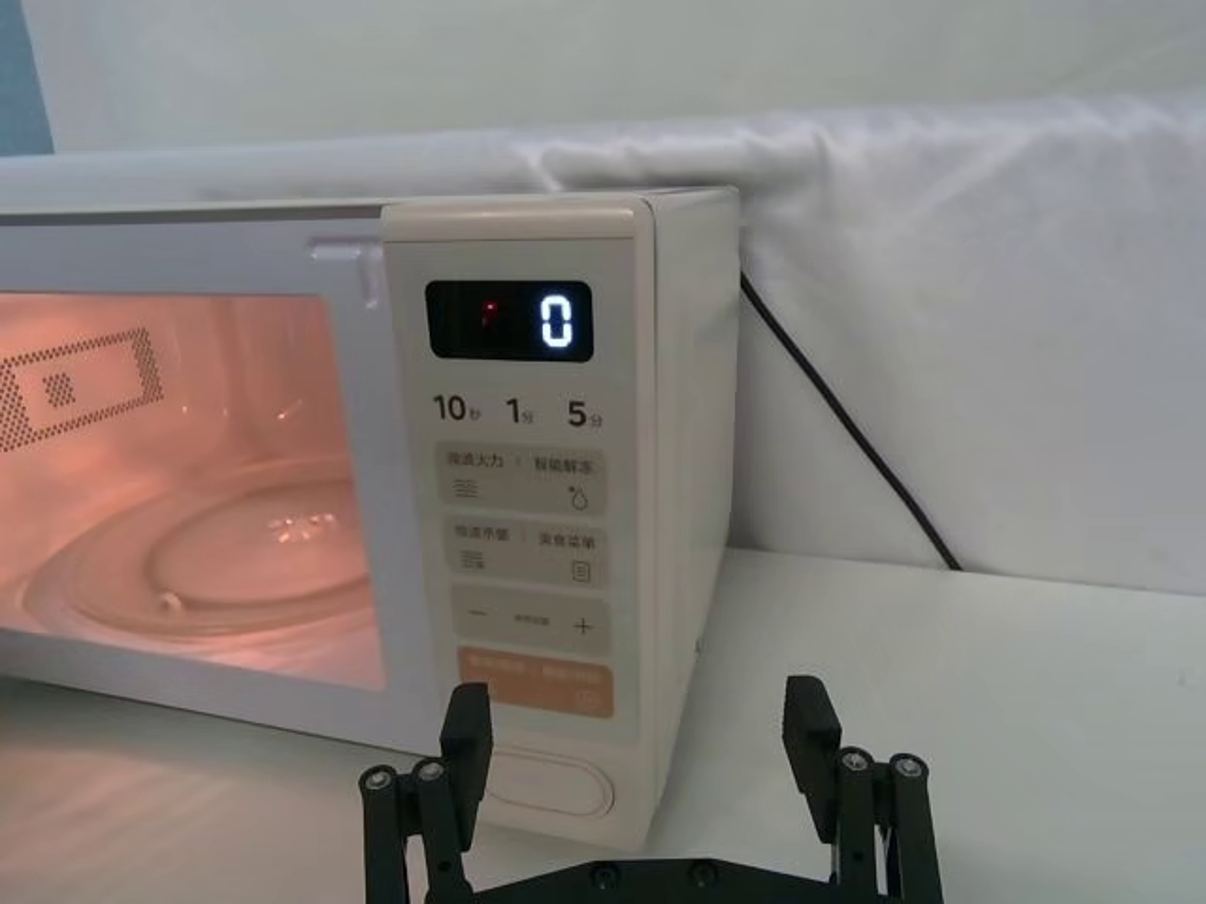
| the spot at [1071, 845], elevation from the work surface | 0 cm |
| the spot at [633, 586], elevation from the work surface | 13 cm |
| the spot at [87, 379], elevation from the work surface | 15 cm |
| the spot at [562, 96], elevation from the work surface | 33 cm |
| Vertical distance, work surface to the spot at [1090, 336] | 17 cm |
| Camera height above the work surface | 25 cm |
